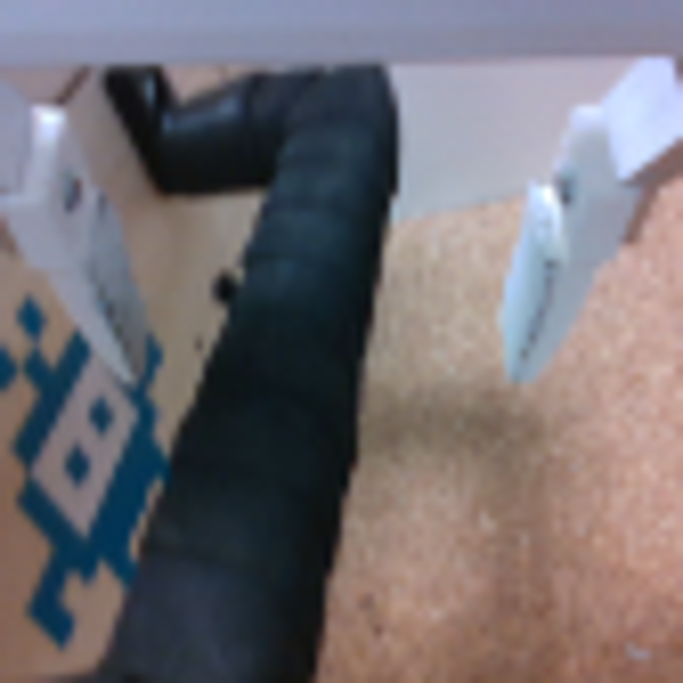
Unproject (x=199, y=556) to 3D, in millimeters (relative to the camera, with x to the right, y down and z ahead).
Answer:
(-20, 29, 116)

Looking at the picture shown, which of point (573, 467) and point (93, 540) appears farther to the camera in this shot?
point (573, 467)

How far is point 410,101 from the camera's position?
0.415m

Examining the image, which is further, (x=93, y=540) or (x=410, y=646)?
(x=410, y=646)

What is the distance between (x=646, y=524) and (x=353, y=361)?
0.485 ft

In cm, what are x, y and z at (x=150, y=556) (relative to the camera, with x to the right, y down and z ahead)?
(-2.8, 3.0, 12.0)

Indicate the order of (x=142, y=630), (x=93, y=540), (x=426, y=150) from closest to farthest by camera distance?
(x=142, y=630), (x=93, y=540), (x=426, y=150)

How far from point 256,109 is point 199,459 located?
0.120 metres

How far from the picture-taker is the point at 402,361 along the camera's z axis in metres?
0.339

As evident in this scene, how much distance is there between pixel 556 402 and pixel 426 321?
0.070m

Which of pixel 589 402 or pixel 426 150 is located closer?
pixel 589 402

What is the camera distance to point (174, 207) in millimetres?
244

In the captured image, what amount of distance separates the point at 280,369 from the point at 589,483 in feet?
0.547

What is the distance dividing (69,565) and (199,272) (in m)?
0.102

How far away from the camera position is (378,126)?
0.653 ft

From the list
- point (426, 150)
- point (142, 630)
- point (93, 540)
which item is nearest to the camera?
point (142, 630)

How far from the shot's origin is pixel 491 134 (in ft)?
1.314

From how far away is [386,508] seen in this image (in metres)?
0.291

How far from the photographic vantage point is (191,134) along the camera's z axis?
22.9 cm

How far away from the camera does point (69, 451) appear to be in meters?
0.177

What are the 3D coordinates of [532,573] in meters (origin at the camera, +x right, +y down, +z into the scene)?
(0.055, 0.069, 0.258)

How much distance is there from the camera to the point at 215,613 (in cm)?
11.1

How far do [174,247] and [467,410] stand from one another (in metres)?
0.127
